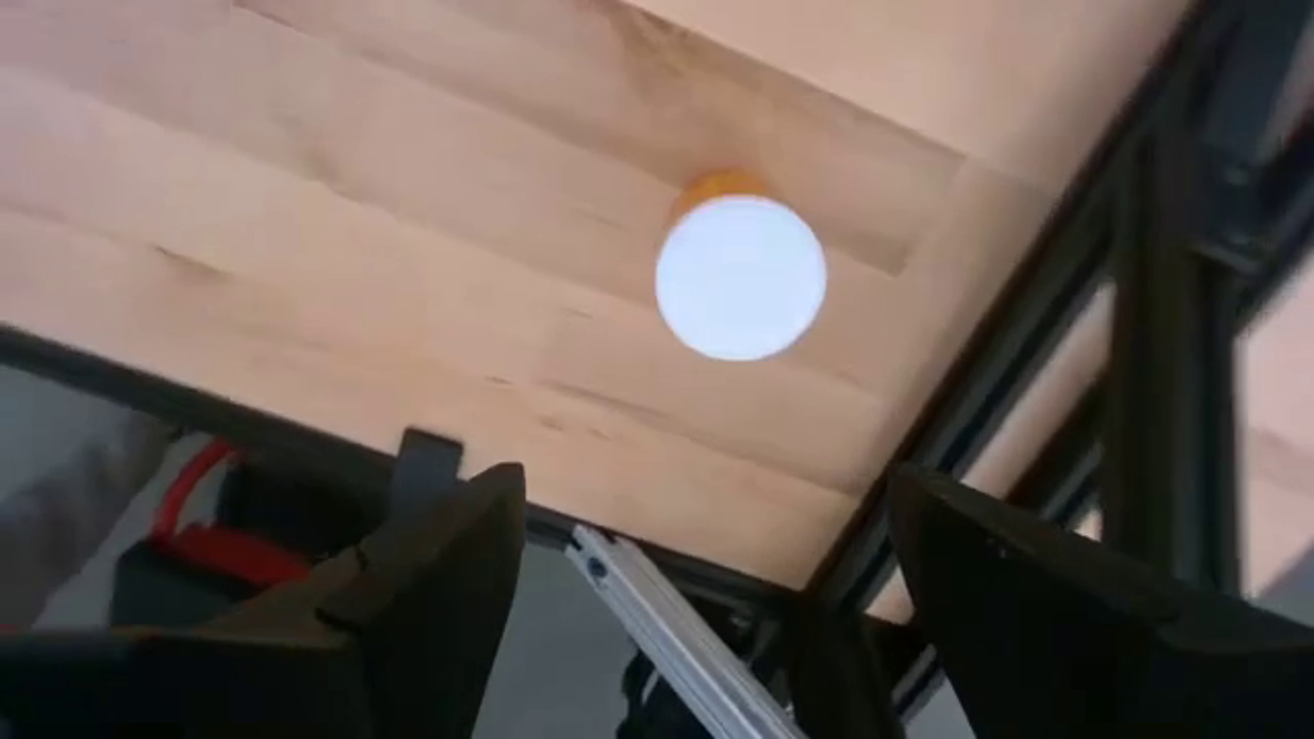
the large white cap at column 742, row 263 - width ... 4.4 centimetres
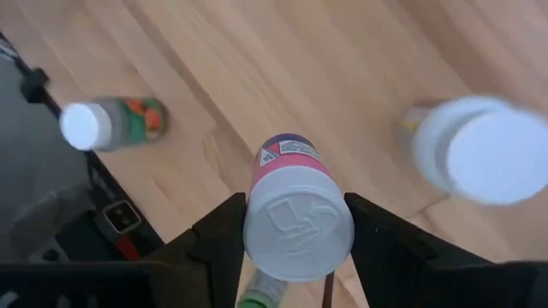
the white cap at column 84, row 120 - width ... 5.5 centimetres
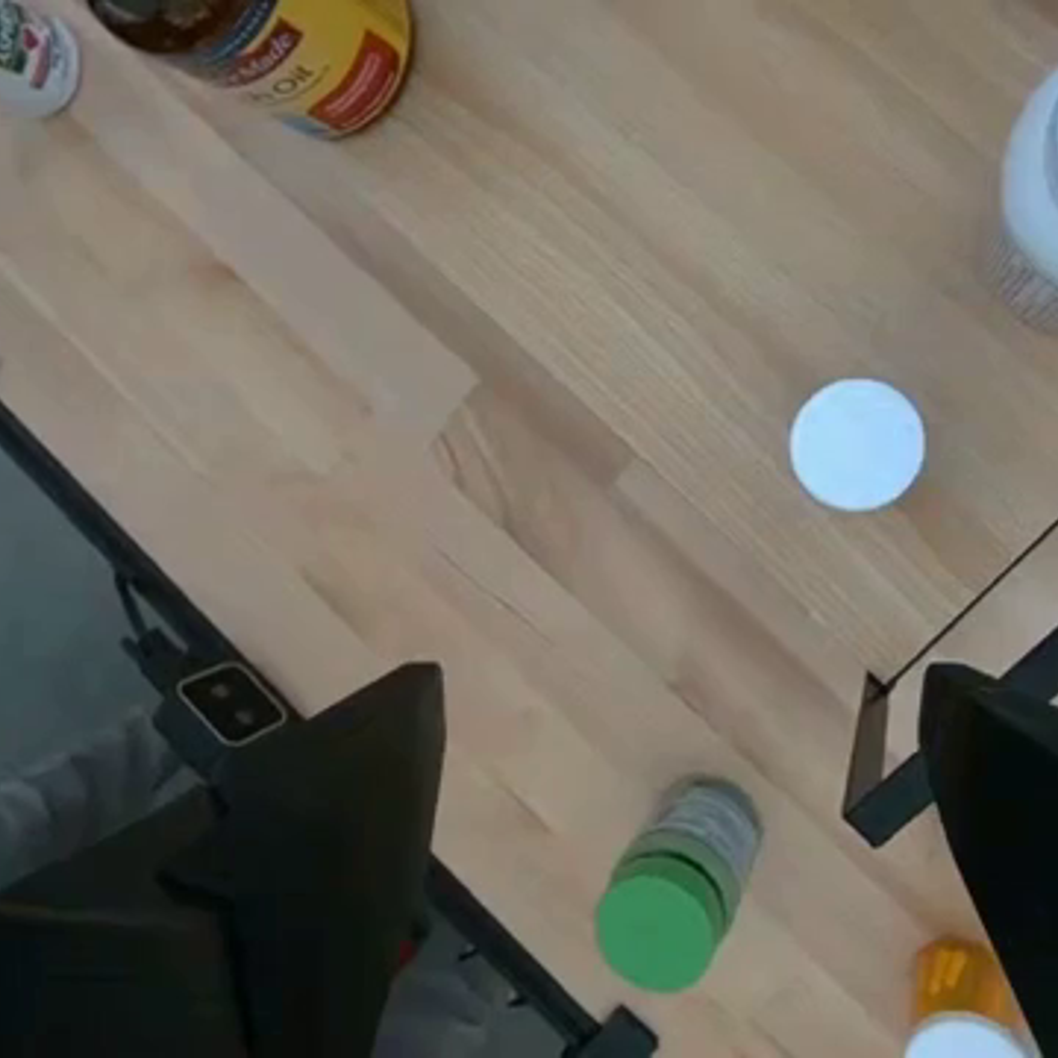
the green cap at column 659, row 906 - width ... 4.4 centimetres
